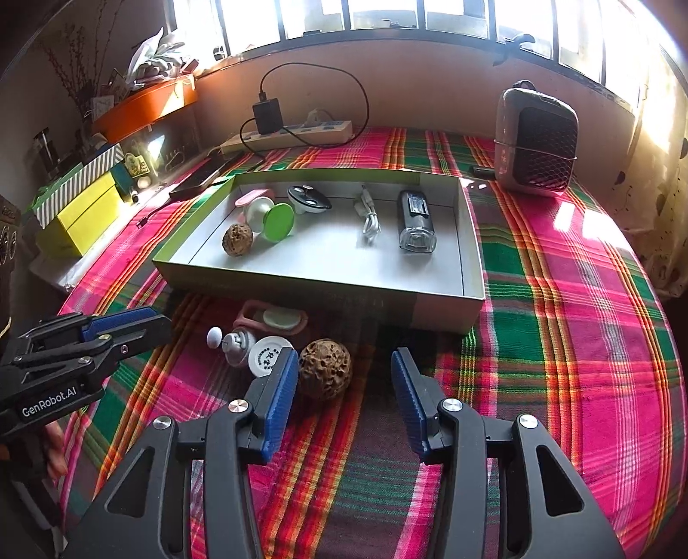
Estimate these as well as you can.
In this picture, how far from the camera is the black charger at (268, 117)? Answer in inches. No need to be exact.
Close to 16 inches.
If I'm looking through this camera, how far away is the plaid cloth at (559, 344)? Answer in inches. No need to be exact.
The plaid cloth at (559, 344) sits about 5 inches away.
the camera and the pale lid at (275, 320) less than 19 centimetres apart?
yes
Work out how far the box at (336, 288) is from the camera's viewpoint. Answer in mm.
It's about 143 millimetres away.
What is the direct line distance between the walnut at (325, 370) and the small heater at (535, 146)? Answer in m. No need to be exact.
Just about 0.31 metres.
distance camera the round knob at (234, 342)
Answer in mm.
I'd estimate 140 millimetres.
